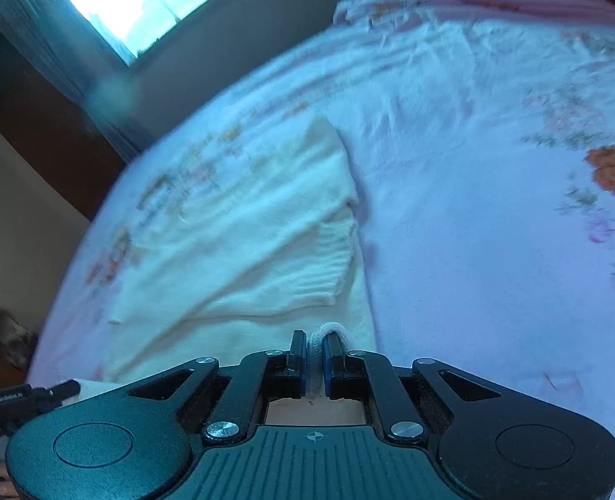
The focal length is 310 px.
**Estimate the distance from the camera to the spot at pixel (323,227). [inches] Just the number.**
11

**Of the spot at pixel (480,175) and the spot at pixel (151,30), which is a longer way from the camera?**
spot at pixel (151,30)

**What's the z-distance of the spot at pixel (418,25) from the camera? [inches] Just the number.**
20

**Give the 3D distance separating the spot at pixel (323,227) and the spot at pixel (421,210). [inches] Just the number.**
3

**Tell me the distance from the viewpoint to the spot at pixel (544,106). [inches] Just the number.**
9

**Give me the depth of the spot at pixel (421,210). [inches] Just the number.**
9

